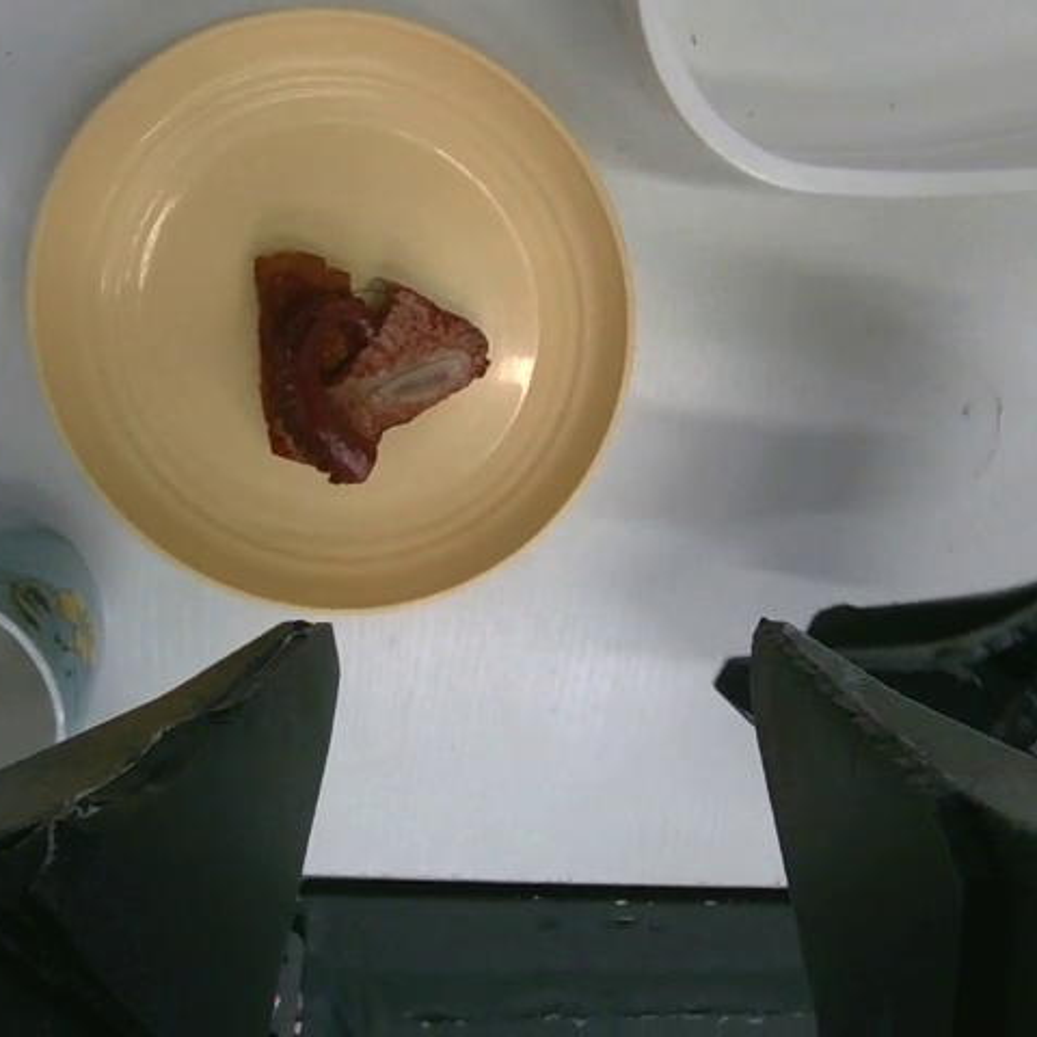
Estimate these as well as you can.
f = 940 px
The yellow plate has a depth from the camera of 31.6 cm.
From the image, the width of the yellow plate is estimated at 19.7 cm.
